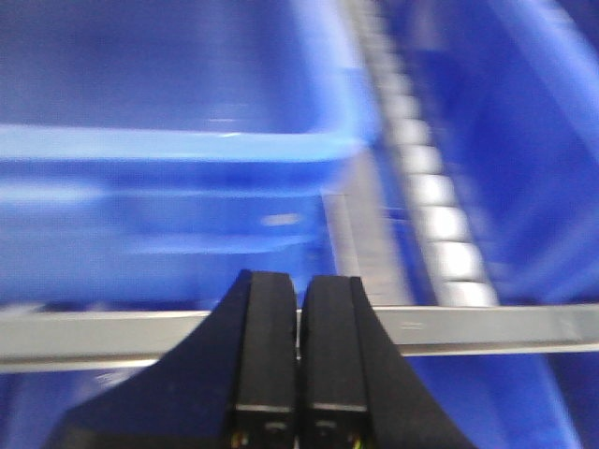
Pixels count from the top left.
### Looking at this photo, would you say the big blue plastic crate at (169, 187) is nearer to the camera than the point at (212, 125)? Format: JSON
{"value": true}

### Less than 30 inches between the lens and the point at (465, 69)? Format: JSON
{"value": true}

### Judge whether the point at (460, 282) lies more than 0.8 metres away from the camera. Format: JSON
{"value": false}

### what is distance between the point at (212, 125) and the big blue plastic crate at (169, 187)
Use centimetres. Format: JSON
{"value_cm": 22.5}

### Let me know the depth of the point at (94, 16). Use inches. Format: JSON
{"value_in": 19.1}

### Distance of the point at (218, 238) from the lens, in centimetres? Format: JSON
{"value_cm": 25.6}

